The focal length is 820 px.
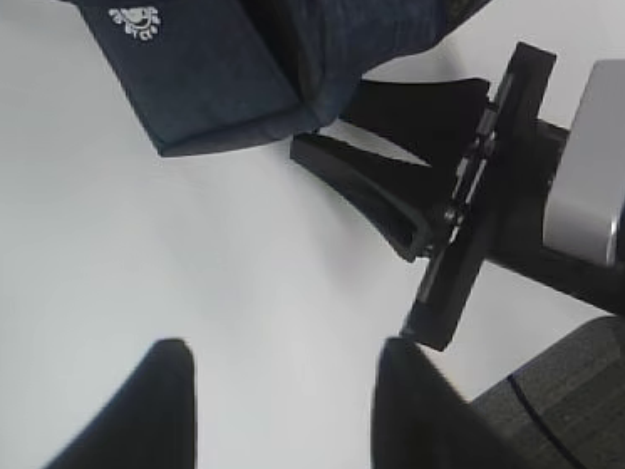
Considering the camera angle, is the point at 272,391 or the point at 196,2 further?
the point at 272,391

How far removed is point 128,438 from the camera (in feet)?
0.296

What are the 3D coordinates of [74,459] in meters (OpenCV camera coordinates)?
(-0.025, 0.023, 0.087)

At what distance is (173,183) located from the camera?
0.356 metres

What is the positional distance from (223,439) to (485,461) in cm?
29.9

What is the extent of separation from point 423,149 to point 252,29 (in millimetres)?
118

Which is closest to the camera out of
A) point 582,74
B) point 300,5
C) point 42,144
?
point 300,5

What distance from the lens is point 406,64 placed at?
41.0 cm

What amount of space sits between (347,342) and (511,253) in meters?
0.122

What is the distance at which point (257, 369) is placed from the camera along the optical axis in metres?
0.377

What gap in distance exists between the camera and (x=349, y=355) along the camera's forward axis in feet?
1.313

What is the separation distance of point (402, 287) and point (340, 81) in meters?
0.208

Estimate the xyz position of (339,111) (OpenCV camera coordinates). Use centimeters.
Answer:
(0.8, -3.6, 23.9)

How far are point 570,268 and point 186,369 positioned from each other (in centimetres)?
21.0

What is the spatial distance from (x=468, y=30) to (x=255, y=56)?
0.214 meters

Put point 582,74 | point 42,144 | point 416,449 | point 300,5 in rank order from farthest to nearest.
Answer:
point 582,74
point 42,144
point 300,5
point 416,449

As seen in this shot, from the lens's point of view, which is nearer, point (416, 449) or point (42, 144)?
point (416, 449)

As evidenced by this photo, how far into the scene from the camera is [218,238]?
366 mm

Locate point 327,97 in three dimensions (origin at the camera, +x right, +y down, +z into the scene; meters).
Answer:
(0.004, -0.038, 0.228)

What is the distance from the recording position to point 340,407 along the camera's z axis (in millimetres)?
399

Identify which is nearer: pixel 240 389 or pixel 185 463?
pixel 185 463

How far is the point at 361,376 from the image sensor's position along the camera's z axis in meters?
0.404

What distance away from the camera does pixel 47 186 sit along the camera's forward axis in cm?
33.2
